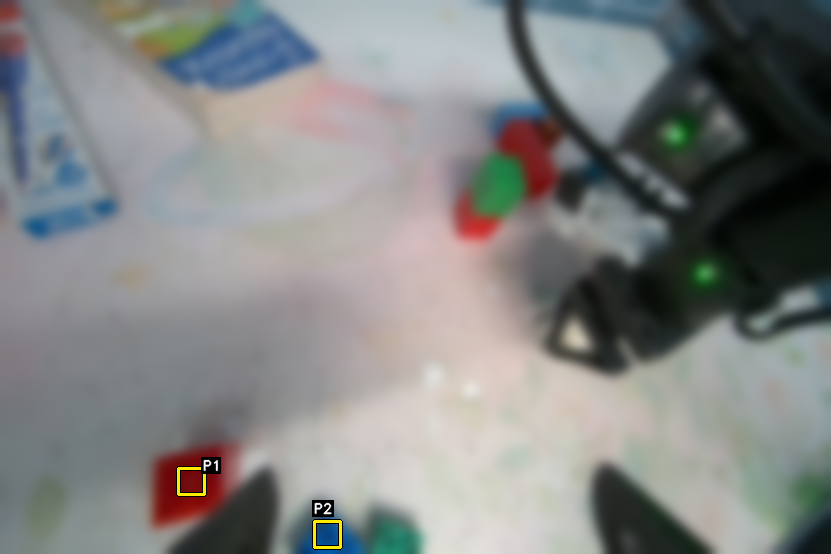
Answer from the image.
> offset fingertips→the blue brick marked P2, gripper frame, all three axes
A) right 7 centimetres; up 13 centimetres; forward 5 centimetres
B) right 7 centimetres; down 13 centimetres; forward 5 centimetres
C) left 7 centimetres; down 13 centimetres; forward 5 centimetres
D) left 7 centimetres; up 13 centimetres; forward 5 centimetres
C)
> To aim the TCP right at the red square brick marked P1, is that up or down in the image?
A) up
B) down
B)
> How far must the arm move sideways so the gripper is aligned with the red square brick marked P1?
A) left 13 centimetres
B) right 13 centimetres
A)
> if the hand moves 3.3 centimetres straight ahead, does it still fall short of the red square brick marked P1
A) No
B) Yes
B)
